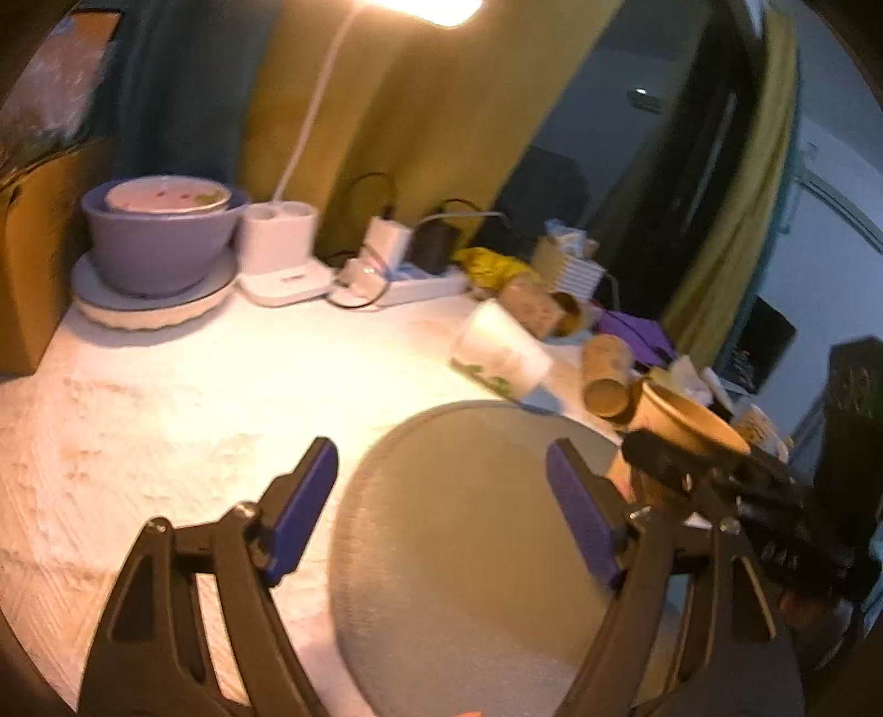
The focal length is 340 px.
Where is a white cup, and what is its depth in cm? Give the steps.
Position in the image: (495, 349)
Endpoints: (466, 325), (532, 390)
Apparent size = √((532 - 466)² + (390 - 325)²) = 93 px
Real size ≈ 8.2 cm
Distance = focal length × real size / apparent size = 340 × 8.2 / 93 = 30.0 cm
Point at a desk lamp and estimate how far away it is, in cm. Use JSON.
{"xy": [280, 269], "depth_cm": 31.7}
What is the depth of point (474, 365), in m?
0.306
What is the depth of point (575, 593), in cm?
15.8
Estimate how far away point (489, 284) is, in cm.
46.8
